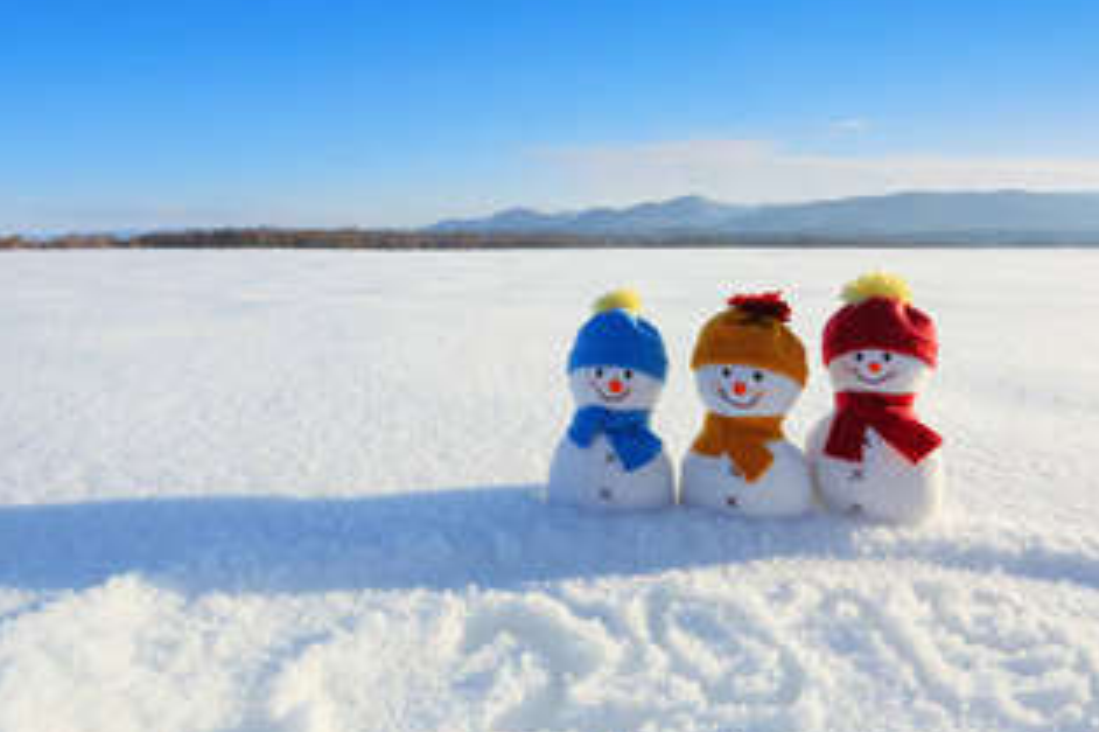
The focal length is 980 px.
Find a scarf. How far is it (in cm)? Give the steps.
Position in the image: (883, 425)
Edges: (831, 425), (943, 439)
Size in the image = sqrt((943 - 831)**2 + (439 - 425)**2) = 113 px
Actual size ~ 6.9 cm
Distance from the camera = focal length * actual size / size in the image = 980 * 6.9 / 113 = 59.8 cm
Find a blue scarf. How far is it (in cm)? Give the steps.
Position in the image: (617, 432)
Edges: (575, 418), (659, 446)
Size in the image = sqrt((659 - 575)**2 + (446 - 418)**2) = 89 px
Actual size ~ 5.5 cm
Distance from the camera = focal length * actual size / size in the image = 980 * 5.5 / 89 = 60.6 cm
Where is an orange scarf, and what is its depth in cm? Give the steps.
Position in the image: (740, 443)
Edges: (694, 439), (778, 439)
Size in the image = 778 - 694 = 84 px
Actual size ~ 5.1 cm
Distance from the camera = focal length * actual size / size in the image = 980 * 5.1 / 84 = 59.5 cm
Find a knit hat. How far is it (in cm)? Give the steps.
Position in the image: (754, 337)
Edges: (701, 330), (803, 344)
Size in the image = sqrt((803 - 701)**2 + (344 - 330)**2) = 103 px
Actual size ~ 6.2 cm
Distance from the camera = focal length * actual size / size in the image = 980 * 6.2 / 103 = 59.0 cm
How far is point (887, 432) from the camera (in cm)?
59.6
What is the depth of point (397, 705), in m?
0.46
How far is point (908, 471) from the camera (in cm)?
58.8
